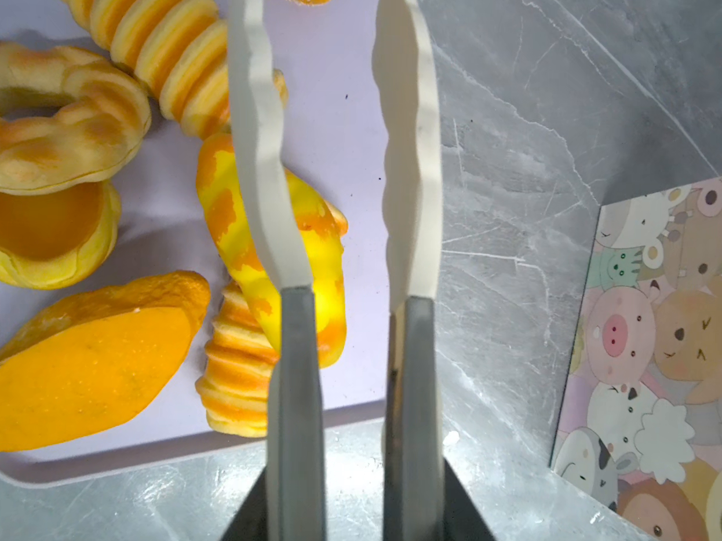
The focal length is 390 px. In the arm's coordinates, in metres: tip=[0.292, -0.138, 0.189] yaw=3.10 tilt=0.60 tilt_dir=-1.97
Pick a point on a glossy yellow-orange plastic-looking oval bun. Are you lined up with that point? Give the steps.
Glossy yellow-orange plastic-looking oval bun: at (39, 242)
Where the gripper would land if lowered straight down: (355, 481)
Gap right in the picture ≈ -0.122 m
Gap up in the picture ≈ 0.065 m
Picture right, in the arm's axes = (cos(yaw), sin(yaw)) = (cos(3.10), sin(3.10)) = (-0.999, 0.042)
Picture up, in the arm's axes = (-sin(yaw), cos(yaw)) = (-0.042, -0.999)
Move = gap right · picture right + gap up · picture up = -0.122 · (-0.999, 0.042) + 0.065 · (-0.042, -0.999) = (0.119, -0.070) m
Target = tip + move = (0.292, -0.138) + (0.119, -0.070) = (0.411, -0.208) m
Distance to move = √(0.119² + (-0.070)²) = 0.138 m
Lined up (within 0.02 m)? 0.138 ≥ 0.02, so no
